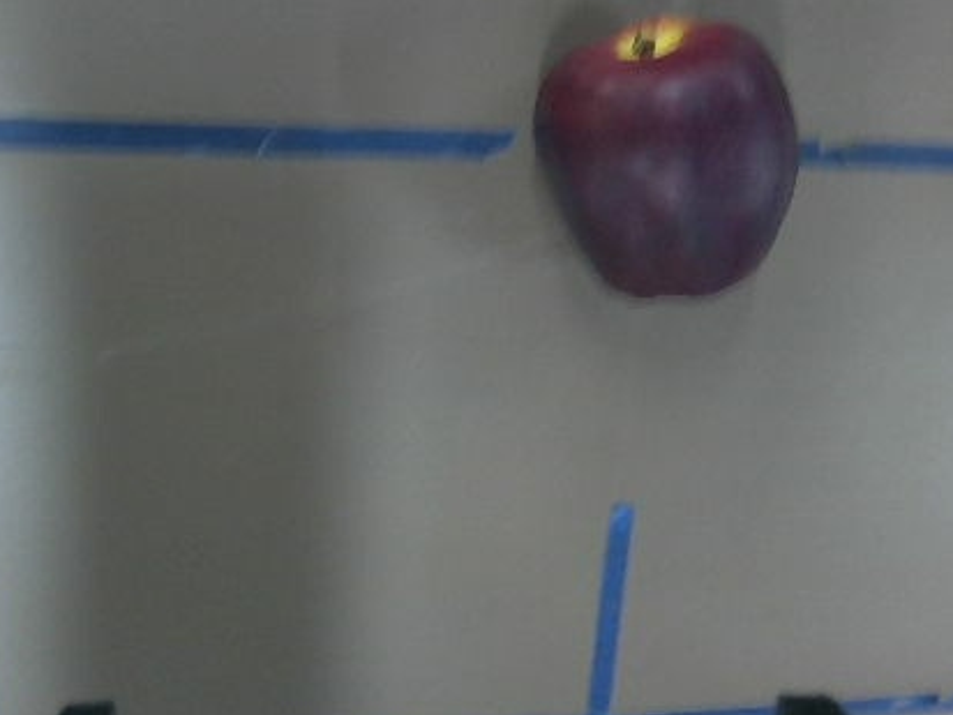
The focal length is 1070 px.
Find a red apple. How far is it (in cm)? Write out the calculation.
Position in the image: (665, 130)
Edge pixels: (624, 30), (730, 285)
Size in pixels = √((730 − 624)² + (285 − 30)²) = 276 px
Real size ≈ 8.2 cm
Depth = focal length × real size ÷ size in pixels = 1070 × 8.2 ÷ 276 = 31.8 cm
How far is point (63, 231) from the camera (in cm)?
34.1
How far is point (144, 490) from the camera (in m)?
0.373
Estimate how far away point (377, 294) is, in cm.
36.4
